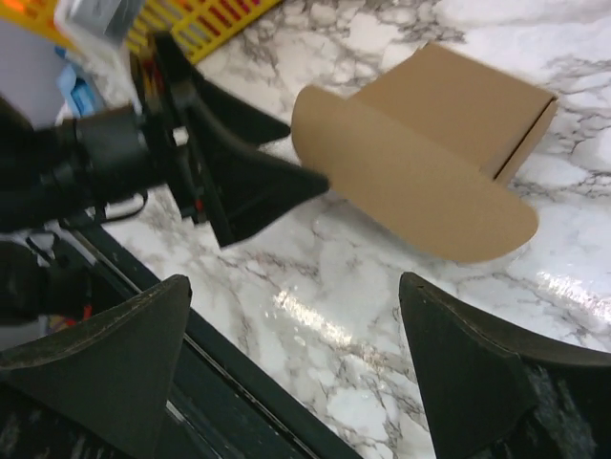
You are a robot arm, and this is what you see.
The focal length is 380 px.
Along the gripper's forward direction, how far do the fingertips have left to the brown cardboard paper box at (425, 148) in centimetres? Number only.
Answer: 10.6
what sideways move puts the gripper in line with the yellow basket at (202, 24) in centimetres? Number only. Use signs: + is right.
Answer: -11.4
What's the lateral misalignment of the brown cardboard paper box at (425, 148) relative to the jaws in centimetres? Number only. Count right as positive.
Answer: 7.9
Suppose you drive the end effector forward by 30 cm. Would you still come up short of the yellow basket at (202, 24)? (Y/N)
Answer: Y.
